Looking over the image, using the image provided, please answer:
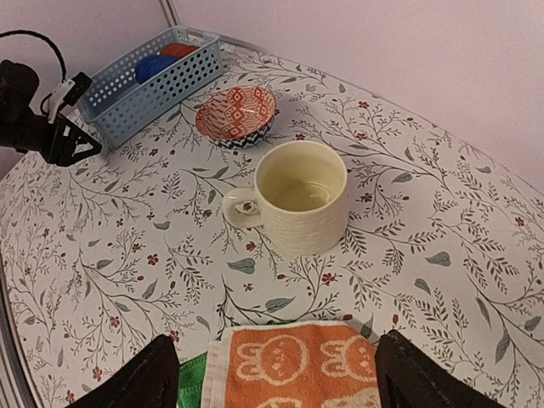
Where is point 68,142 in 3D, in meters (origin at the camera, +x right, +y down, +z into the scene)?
(-0.309, -0.090, 0.356)

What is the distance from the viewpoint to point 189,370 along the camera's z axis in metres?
0.26

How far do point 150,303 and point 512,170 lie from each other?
0.53m

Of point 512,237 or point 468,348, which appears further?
point 512,237

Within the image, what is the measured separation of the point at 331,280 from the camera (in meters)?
0.30

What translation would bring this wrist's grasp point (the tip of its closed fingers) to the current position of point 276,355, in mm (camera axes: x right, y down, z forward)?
(2, 85, 141)

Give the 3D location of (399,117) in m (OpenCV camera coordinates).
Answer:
(0.199, -0.133, 0.413)

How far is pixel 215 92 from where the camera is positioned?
520mm

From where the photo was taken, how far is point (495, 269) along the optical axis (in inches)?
10.44

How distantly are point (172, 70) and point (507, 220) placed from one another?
1.892 feet

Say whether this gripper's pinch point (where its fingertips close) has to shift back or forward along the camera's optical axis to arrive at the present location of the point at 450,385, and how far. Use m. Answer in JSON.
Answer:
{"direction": "back", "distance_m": 0.040}

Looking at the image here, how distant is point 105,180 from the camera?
0.44 m

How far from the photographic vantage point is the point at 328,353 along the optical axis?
0.23 m

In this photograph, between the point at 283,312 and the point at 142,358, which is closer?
the point at 142,358

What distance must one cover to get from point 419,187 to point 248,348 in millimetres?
280

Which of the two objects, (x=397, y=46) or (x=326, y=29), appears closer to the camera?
(x=397, y=46)

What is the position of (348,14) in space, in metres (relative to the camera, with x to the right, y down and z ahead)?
(0.115, -0.286, 0.370)

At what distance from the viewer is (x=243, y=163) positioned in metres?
0.41

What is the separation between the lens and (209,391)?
23.0 centimetres

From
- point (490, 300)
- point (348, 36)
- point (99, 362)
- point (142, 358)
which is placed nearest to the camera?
point (142, 358)

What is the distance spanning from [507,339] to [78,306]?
1.752 feet

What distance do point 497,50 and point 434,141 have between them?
0.17 meters

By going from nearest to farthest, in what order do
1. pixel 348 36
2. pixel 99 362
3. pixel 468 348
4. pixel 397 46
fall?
pixel 468 348
pixel 99 362
pixel 397 46
pixel 348 36

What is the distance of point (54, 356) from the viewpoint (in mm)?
280

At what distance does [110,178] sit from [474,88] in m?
0.58

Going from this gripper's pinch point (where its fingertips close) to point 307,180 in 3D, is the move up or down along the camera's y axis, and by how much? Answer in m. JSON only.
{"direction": "up", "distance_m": 0.077}

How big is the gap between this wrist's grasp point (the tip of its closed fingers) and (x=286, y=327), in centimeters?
18.2
